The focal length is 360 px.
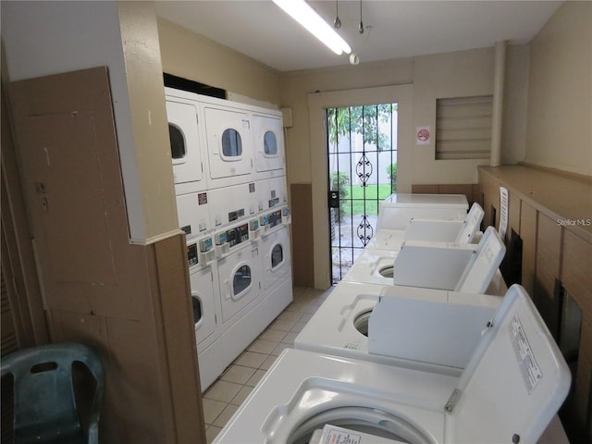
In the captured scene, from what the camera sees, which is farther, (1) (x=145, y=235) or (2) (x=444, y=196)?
(2) (x=444, y=196)

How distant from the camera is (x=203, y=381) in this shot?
8.95ft

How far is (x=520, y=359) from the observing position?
895 mm

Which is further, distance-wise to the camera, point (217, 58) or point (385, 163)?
point (385, 163)

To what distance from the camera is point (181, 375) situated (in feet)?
6.45

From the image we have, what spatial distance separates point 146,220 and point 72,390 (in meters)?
0.95

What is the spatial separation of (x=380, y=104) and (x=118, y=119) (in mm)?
3164

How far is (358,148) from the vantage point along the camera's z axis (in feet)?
14.3

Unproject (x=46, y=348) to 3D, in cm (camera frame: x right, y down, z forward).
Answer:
(-121, 61, 176)

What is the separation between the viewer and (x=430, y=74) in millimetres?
3818

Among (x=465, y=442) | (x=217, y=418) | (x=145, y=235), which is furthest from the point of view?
(x=217, y=418)

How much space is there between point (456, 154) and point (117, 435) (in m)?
3.87

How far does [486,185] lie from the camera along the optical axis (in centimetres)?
307

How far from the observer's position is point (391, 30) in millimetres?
3033

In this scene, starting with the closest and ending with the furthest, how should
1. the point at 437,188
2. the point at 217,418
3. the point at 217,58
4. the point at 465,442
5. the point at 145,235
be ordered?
the point at 465,442 < the point at 145,235 < the point at 217,418 < the point at 217,58 < the point at 437,188

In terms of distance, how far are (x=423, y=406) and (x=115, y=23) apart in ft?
6.15

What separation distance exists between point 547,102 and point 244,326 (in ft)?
10.2

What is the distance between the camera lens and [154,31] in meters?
1.72

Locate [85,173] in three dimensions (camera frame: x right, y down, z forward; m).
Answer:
(-1.01, -0.23, 1.74)

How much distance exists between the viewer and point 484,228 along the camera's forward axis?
3.03 metres

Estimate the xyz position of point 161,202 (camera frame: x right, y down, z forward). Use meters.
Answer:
(-0.67, -0.10, 1.79)

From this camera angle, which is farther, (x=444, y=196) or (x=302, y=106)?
(x=302, y=106)

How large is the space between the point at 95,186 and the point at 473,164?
358cm
